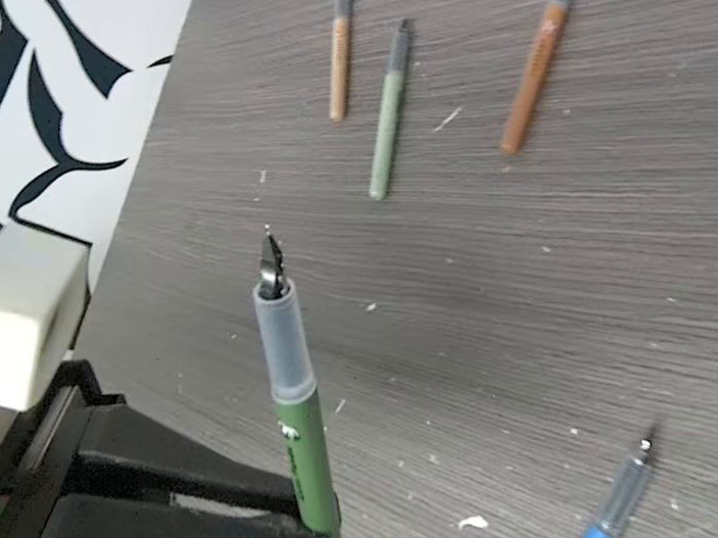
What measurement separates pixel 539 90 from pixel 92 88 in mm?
567

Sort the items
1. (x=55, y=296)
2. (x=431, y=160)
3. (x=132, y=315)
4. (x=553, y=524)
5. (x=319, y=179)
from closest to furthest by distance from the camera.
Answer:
(x=55, y=296) → (x=553, y=524) → (x=431, y=160) → (x=319, y=179) → (x=132, y=315)

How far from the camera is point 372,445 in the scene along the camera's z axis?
15.39 inches

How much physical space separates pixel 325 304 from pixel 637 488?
0.23 meters

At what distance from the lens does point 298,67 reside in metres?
0.56

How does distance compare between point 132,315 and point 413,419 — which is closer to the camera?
point 413,419

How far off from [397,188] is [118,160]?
1.555ft

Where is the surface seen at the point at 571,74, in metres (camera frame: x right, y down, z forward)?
(0.114, -0.098, 0.354)

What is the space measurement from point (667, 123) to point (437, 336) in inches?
6.14

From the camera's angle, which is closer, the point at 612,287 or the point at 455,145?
the point at 612,287

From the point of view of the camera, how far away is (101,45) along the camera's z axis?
0.76m

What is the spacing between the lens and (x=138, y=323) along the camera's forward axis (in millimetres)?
629

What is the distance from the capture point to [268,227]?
1.719 ft

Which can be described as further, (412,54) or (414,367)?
(412,54)

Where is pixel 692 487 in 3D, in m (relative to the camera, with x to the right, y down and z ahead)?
(0.130, 0.079, 0.264)

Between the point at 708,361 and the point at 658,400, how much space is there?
0.03 m

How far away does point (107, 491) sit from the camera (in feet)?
0.73

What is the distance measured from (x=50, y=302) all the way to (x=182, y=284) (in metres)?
0.44

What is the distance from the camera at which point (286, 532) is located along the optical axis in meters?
0.21

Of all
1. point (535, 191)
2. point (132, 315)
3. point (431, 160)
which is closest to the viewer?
point (535, 191)

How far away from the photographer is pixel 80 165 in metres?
0.77

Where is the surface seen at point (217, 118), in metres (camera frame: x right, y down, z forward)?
(-0.130, -0.131, 0.634)

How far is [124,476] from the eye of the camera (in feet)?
0.72
